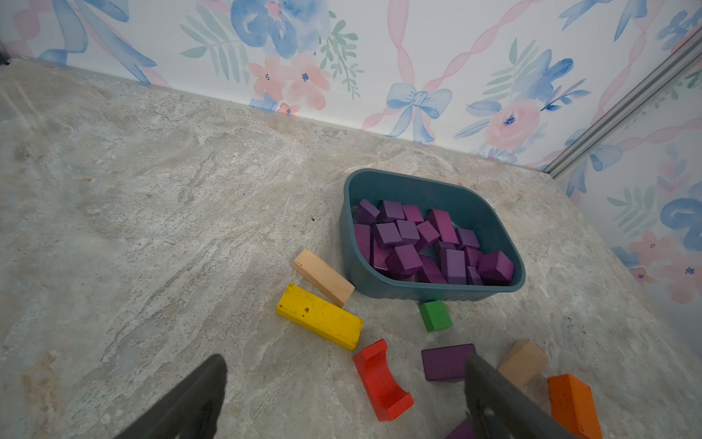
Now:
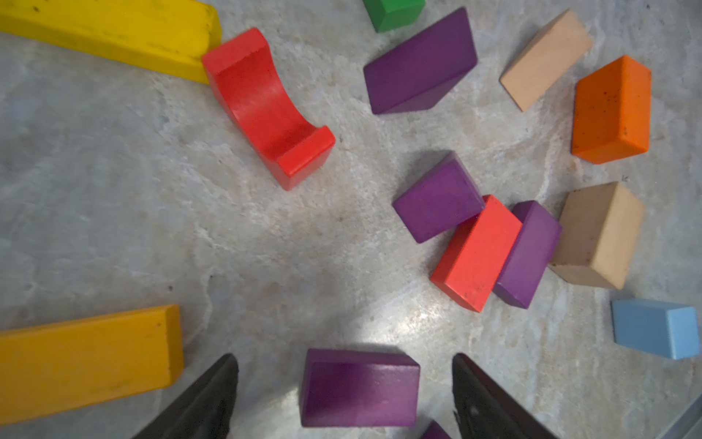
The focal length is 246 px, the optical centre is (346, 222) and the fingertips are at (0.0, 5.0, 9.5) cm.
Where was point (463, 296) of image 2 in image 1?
out of view
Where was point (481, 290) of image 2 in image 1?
out of view
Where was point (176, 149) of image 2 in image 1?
[331, 383]
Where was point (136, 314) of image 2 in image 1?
out of view
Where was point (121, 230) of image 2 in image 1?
[298, 427]
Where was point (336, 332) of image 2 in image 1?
out of view
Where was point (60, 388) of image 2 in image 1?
out of view
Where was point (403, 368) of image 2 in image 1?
out of view
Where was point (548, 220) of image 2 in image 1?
out of view
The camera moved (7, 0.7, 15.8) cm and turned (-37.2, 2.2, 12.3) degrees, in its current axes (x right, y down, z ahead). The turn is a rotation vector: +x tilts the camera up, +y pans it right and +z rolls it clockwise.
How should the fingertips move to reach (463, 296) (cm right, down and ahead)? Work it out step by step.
In image 1: out of view, so can't triangulate
Depth by eye: about 13.7 cm
Right of the camera: about 6.5 cm
Down from the camera: about 3.9 cm
Offset = (right, down, depth) - fingertips = (6.5, 3.9, 13.7) - (0.0, 5.0, 9.5) = (6.5, -1.1, 4.2) cm
Between the fingers? no
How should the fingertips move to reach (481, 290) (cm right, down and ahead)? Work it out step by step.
In image 1: out of view, so can't triangulate
Depth by eye: about 14.1 cm
Right of the camera: about 7.7 cm
Down from the camera: about 3.6 cm
Offset = (right, down, depth) - fingertips = (7.7, 3.6, 14.1) - (0.0, 5.0, 9.5) = (7.7, -1.4, 4.6) cm
Between the fingers? no
